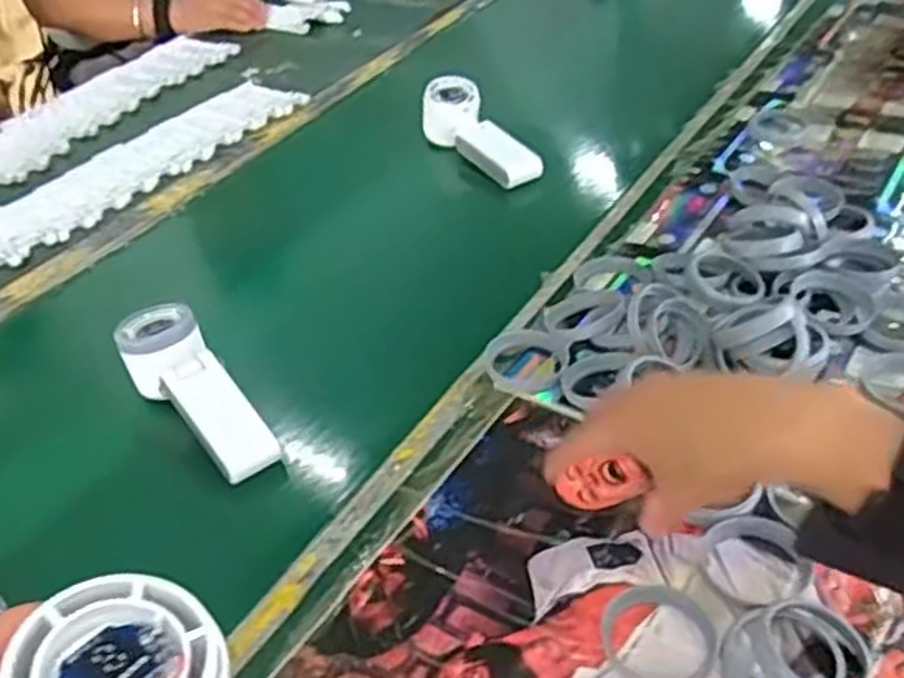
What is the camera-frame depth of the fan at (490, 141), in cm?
90.0
